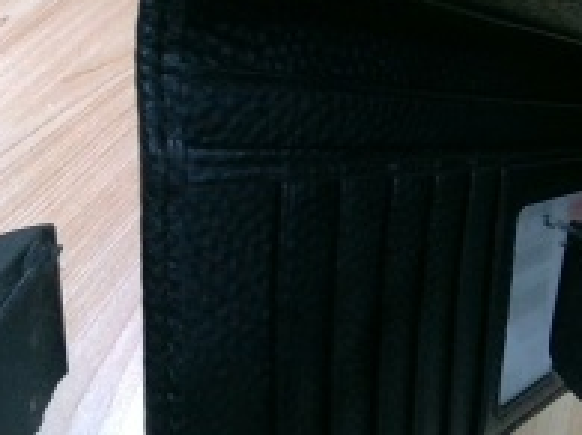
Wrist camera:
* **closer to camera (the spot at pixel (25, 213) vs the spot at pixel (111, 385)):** The spot at pixel (111, 385).
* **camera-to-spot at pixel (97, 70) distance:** 33 cm.
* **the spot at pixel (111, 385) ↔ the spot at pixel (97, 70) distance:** 18 cm.
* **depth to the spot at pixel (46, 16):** 35 cm.
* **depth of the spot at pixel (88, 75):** 33 cm.
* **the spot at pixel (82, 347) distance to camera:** 23 cm.
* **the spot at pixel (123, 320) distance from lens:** 24 cm.
